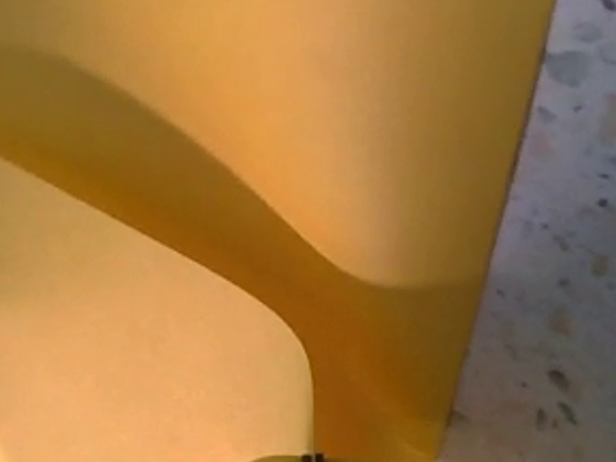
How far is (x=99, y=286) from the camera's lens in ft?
0.42

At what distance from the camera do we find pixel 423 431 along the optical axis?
102 mm

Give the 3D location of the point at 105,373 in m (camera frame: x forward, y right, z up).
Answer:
(0.133, -0.032, -0.023)

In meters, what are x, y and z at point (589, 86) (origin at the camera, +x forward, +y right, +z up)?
(0.078, 0.027, 0.014)

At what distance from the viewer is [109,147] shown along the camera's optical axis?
121mm

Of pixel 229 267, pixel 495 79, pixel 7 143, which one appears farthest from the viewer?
pixel 7 143

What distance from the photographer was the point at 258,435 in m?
0.12

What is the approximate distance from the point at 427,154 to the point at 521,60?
0.01 m

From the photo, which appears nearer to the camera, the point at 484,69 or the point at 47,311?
the point at 484,69

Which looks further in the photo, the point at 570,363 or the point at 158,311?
the point at 158,311

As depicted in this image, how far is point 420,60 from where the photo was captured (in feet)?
0.29

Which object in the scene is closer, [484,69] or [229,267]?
[484,69]

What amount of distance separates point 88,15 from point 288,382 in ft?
0.19

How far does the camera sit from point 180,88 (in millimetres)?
109

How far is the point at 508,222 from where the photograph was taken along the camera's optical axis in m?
0.09

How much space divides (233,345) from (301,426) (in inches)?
0.56

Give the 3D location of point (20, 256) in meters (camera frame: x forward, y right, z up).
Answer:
(0.138, -0.048, -0.004)

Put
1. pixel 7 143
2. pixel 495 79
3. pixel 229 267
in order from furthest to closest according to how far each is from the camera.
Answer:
pixel 7 143
pixel 229 267
pixel 495 79

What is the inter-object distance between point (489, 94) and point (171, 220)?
0.168ft

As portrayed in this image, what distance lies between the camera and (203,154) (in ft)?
0.36

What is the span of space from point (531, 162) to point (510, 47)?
0.01m

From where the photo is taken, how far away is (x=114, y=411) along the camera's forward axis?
0.444 feet

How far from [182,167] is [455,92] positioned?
0.04 meters
